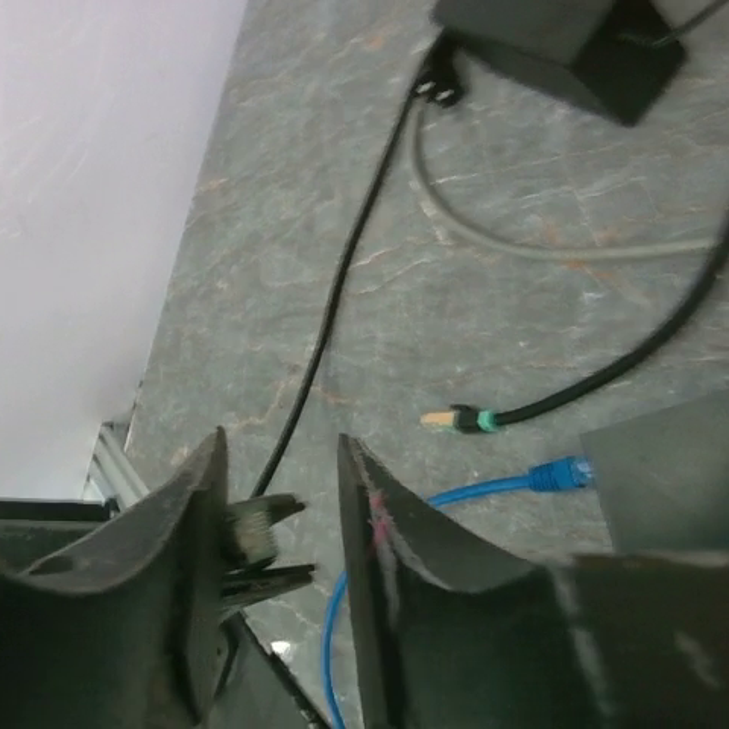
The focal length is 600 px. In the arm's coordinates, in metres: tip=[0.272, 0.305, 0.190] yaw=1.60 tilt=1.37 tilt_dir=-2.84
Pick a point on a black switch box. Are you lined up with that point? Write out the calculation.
Black switch box: pixel (585, 52)
Spot straight below the gripper: (594, 496)
Error right in the image: about 0.050 m
Error up in the image: about 0.163 m
Image right, in the arm's axes = (cos(yaw), sin(yaw)) = (cos(1.60), sin(1.60)) = (-0.029, 1.000)
Image up, in the arm's axes = (-sin(yaw), cos(yaw)) = (-1.000, -0.029)
Move = error right * image right + error up * image up = 0.050 * (-0.029, 1.000) + 0.163 * (-1.000, -0.029) = (-0.164, 0.045) m
New position = tip + move = (0.272, 0.305) + (-0.164, 0.045) = (0.108, 0.350) m
Length of the move = sqrt((-0.164)^2 + 0.045^2) = 0.170 m
Lined up (within 0.02 m)? 0.170 >= 0.02, so no
